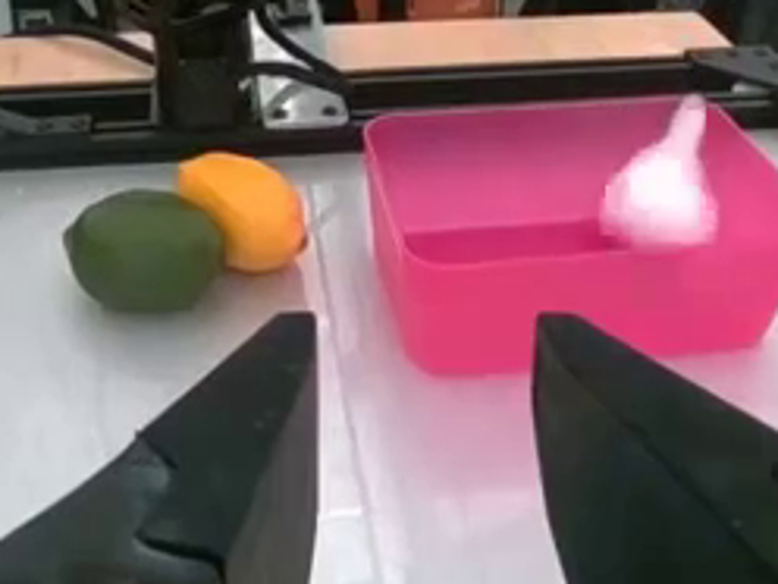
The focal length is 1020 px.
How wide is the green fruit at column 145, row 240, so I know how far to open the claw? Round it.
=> 7 centimetres.
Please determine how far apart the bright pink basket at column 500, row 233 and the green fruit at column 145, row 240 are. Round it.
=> 19 centimetres.
